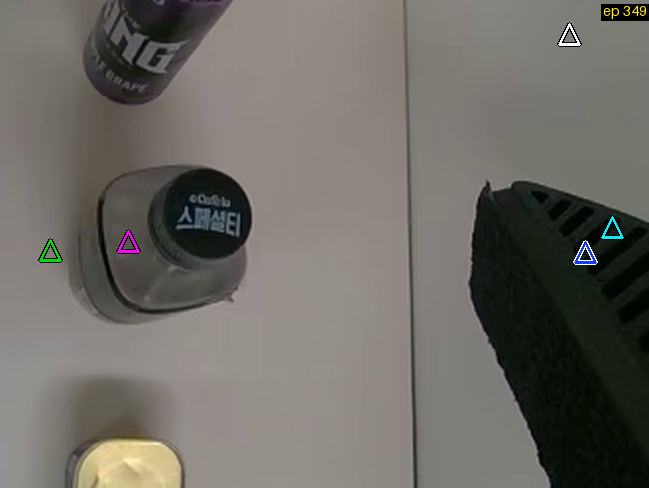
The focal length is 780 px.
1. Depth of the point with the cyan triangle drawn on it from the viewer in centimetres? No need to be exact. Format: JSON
{"estimate_cm": 10}
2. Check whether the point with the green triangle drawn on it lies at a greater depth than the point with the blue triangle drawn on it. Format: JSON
{"estimate": true}
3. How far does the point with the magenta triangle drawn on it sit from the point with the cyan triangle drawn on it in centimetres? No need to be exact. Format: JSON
{"estimate_cm": 26}
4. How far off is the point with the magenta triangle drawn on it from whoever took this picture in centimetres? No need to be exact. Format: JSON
{"estimate_cm": 33}
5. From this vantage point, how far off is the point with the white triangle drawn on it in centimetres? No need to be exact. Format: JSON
{"estimate_cm": 43}
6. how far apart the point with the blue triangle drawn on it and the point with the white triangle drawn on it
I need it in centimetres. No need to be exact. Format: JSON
{"estimate_cm": 37}
